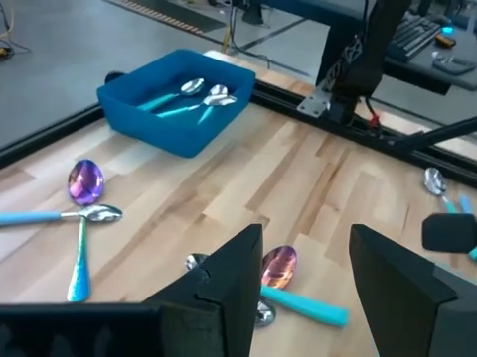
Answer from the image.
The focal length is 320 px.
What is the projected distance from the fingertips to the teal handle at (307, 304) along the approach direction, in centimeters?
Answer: 19.4
